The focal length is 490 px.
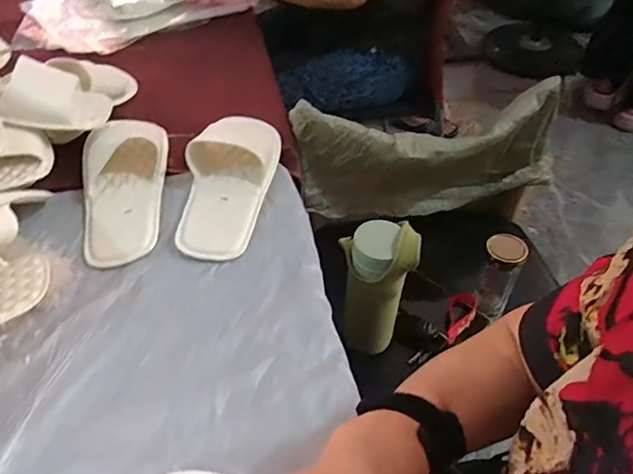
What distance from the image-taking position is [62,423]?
0.424m

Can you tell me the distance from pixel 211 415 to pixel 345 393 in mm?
124

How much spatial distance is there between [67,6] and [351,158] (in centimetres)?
69.4

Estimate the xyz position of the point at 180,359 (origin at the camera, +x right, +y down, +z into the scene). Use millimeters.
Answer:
(-132, 119, 477)

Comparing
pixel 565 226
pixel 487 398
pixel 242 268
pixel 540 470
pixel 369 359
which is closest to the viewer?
pixel 540 470

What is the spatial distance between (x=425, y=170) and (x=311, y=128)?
0.618 ft

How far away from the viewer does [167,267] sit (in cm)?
56.1

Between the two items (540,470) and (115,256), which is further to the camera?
(115,256)

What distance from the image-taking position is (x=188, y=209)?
0.614 meters

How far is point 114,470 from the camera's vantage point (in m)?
0.407

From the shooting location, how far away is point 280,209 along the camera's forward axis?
62.6 cm

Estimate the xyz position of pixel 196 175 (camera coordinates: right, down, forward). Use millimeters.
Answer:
(-160, -82, 655)

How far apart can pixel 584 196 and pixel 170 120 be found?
136.8 centimetres

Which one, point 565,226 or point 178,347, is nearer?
point 178,347

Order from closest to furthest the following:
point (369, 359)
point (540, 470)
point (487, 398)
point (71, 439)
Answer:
point (540, 470) → point (487, 398) → point (71, 439) → point (369, 359)

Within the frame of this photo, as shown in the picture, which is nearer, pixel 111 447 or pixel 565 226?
pixel 111 447

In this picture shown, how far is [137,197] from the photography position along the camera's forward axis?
0.639 meters

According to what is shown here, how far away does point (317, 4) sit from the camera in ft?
3.448

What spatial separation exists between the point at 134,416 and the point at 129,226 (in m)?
0.248

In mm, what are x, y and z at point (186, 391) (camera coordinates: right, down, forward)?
(-121, 143, 454)

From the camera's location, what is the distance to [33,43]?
987 mm

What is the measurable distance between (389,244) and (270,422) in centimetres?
26.4

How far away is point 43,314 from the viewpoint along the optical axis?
0.522 meters
